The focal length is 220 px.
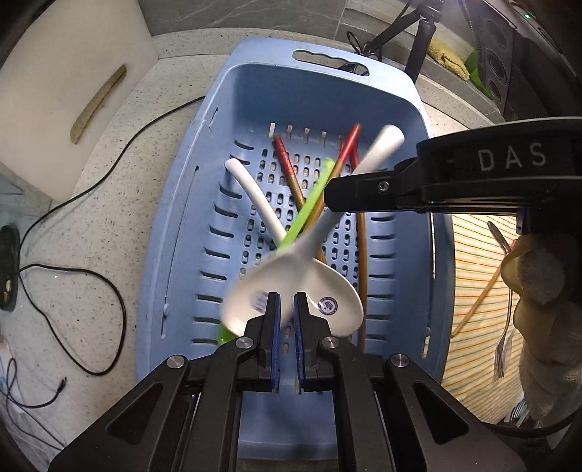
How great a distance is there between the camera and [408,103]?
0.151 m

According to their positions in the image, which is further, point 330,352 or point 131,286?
point 131,286

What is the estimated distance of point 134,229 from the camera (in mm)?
175

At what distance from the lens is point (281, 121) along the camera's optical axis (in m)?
0.202

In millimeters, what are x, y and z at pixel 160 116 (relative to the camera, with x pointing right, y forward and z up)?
(-151, 204, 149)

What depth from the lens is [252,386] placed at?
0.063 meters

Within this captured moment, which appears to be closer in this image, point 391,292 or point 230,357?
point 230,357

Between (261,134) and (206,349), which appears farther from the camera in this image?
(261,134)

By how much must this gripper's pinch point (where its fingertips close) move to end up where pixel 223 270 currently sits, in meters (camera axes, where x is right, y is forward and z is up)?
(-0.050, 0.041, 0.012)

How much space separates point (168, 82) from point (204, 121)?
21.2 cm

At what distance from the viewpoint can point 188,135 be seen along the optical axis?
116mm

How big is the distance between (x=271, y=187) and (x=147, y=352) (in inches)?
6.28

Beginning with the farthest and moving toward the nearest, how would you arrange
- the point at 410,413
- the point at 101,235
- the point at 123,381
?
the point at 101,235, the point at 123,381, the point at 410,413

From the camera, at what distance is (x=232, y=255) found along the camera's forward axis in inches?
6.94

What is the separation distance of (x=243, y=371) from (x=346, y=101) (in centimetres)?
21.2

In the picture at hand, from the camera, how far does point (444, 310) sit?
11.0 centimetres

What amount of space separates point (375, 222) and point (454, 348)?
0.154 metres

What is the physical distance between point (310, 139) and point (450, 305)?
19.3cm

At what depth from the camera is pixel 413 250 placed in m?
0.154

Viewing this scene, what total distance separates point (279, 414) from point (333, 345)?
11.9 centimetres

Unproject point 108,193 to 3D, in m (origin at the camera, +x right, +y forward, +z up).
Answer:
(-0.189, 0.178, 0.051)

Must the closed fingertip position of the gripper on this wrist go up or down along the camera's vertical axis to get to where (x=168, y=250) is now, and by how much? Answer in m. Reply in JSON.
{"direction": "up", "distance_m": 0.030}

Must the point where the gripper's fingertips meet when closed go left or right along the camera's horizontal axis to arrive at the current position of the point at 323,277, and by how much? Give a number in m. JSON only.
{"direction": "right", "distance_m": 0.026}

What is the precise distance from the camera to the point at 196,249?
147 mm

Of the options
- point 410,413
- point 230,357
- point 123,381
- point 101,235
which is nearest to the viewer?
point 410,413

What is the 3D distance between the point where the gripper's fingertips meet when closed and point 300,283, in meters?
0.028

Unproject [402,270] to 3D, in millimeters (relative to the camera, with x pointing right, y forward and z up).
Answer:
(94, 165, -24)
